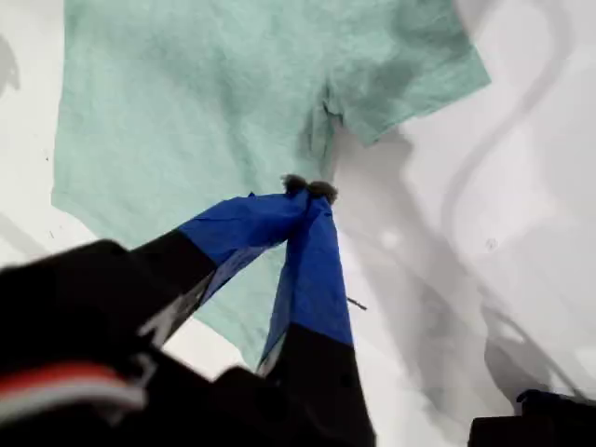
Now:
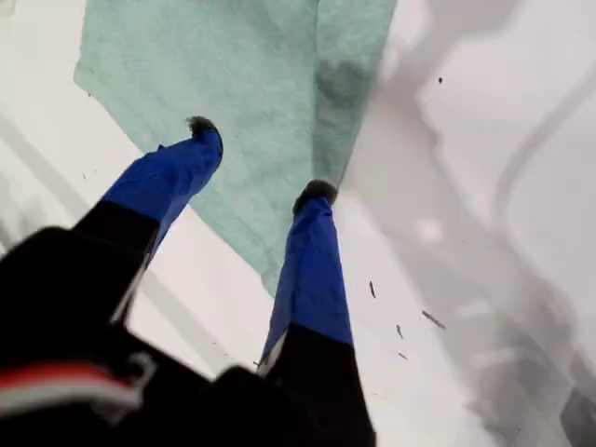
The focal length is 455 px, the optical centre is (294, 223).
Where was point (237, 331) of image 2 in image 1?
[196, 355]
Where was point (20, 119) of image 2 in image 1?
out of view
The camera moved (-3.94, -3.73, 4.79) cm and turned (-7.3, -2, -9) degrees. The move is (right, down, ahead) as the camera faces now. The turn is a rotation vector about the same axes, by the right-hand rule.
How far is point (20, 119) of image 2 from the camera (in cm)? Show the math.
In image 1: out of view, so can't triangulate
Estimated depth ≈ 44.2 cm
